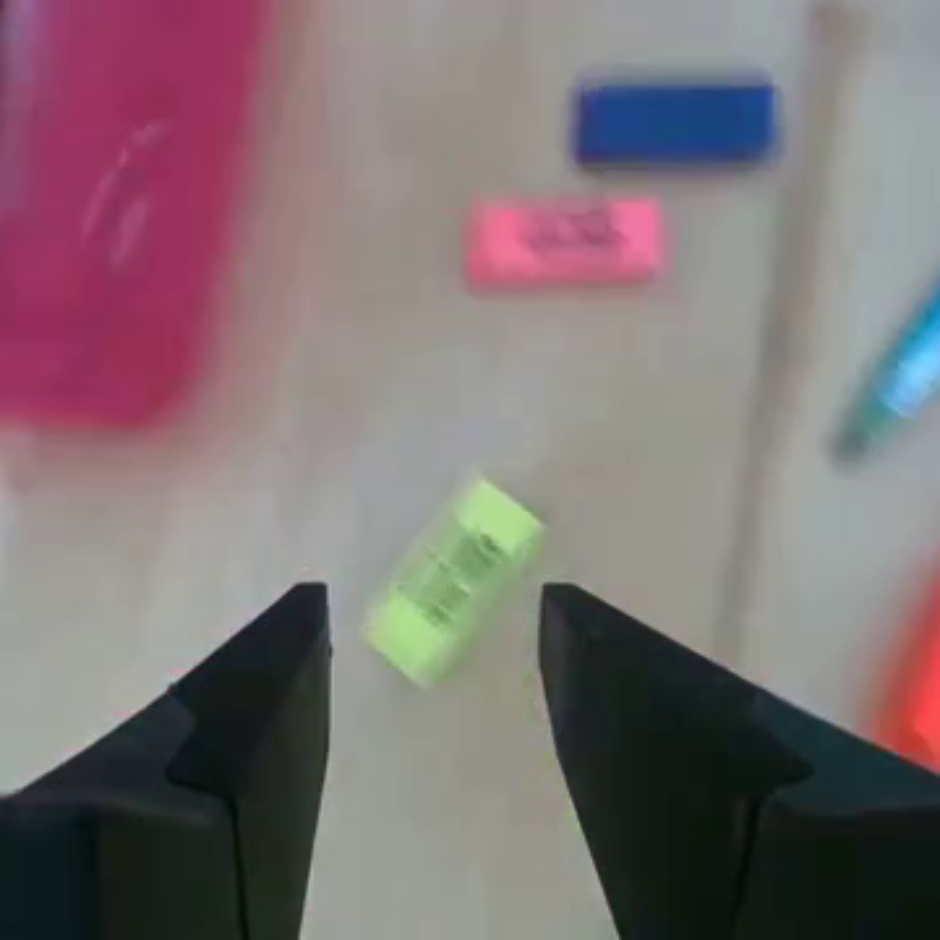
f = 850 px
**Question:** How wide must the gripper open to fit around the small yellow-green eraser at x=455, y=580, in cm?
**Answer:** 2.4 cm

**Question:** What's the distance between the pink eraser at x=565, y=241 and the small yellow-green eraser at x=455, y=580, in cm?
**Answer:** 9.0 cm

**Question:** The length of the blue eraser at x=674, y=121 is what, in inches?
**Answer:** 2.0 in

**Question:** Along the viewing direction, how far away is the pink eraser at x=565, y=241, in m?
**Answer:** 0.214 m

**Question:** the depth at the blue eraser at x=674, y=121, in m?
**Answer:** 0.213 m

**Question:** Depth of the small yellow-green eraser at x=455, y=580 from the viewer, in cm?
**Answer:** 20.3 cm

